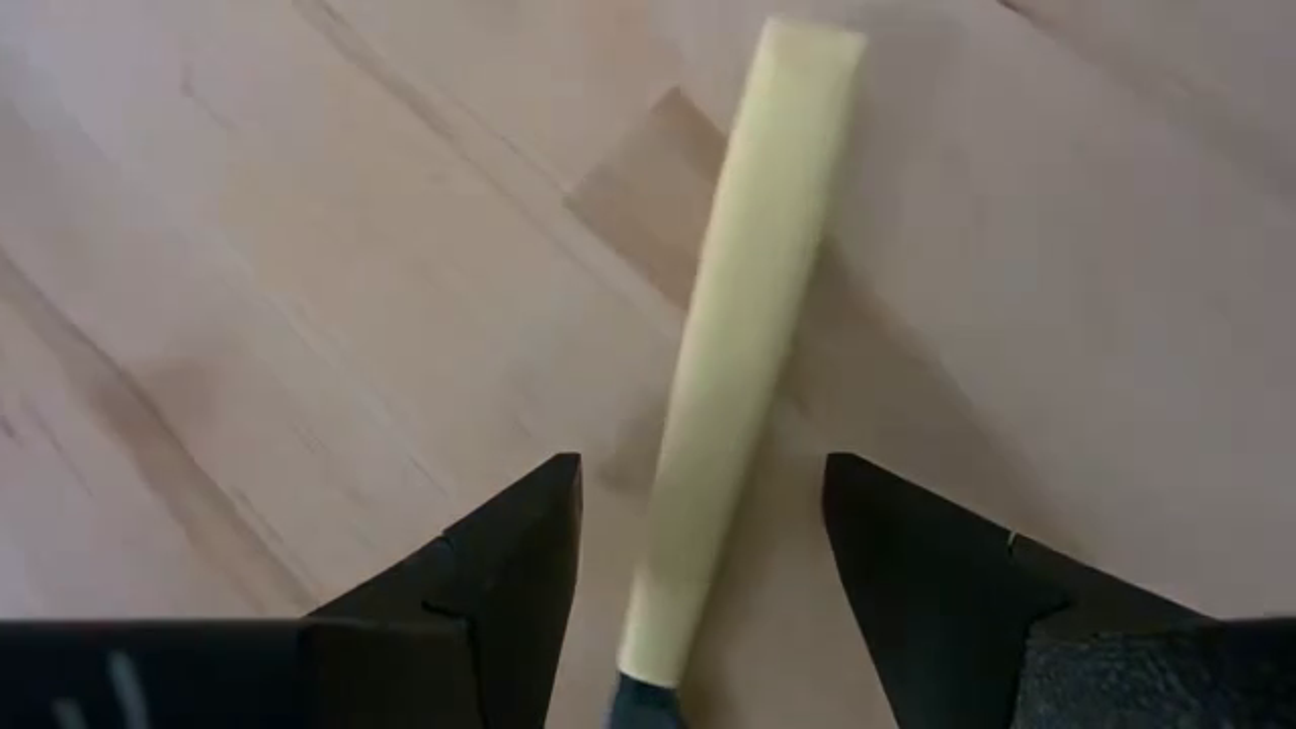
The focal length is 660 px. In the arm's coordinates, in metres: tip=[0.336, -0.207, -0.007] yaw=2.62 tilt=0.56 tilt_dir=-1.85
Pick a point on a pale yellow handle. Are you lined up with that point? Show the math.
Pale yellow handle: at (790, 124)
Spot straight below the gripper: (712, 483)
Gap right in the image ≈ 0.014 m
Gap up in the image ≈ 0.059 m
Image right, in the arm's axes = (cos(yaw), sin(yaw)) = (cos(2.62), sin(2.62)) = (-0.867, 0.498)
Image up, in the arm's axes = (-sin(yaw), cos(yaw)) = (-0.498, -0.867)
Move = gap right × image right + gap up × image up = 0.014 × (-0.867, 0.498) + 0.059 × (-0.498, -0.867) = (-0.042, -0.044) m
Target = tip + move = (0.336, -0.207) + (-0.042, -0.044) = (0.294, -0.251) m
Distance to move = √((-0.042)² + (-0.044)²) = 0.061 m
Lined up (within 0.02 m)? 0.061 ≥ 0.02, so no
